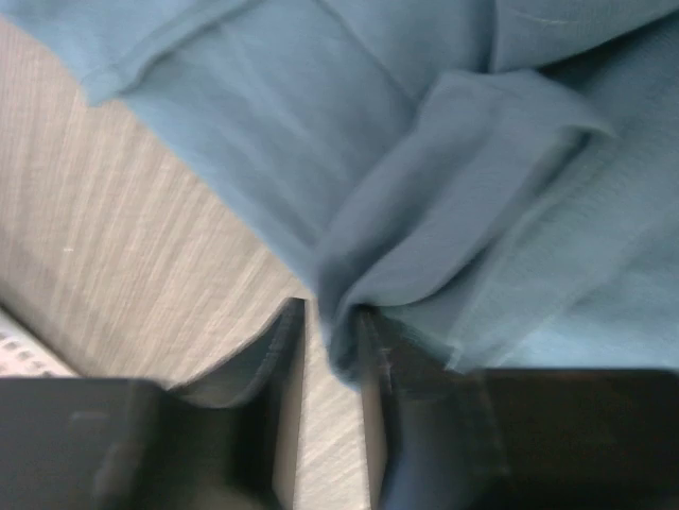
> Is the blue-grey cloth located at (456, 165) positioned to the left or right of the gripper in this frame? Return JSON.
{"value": "right"}
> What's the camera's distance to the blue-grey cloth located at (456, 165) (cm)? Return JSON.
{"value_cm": 13.5}
